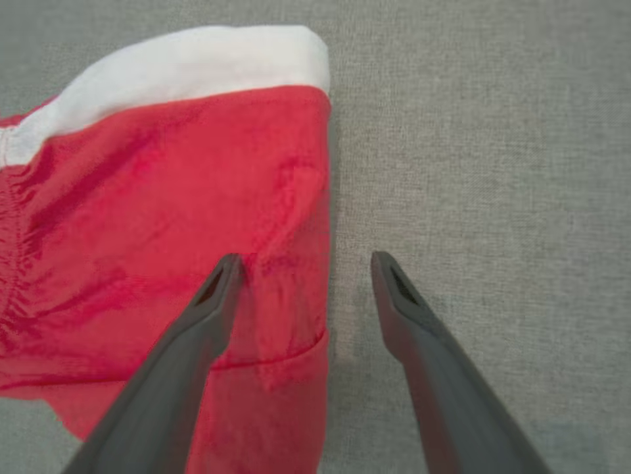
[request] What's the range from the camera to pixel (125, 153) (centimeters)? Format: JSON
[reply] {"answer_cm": 12.2}
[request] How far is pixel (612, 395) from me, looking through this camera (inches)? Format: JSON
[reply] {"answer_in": 4.9}
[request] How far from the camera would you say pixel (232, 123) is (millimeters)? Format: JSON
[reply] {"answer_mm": 118}
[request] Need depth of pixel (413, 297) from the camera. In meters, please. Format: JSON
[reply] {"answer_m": 0.089}
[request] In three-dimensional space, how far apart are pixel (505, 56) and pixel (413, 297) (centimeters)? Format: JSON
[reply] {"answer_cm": 13.8}
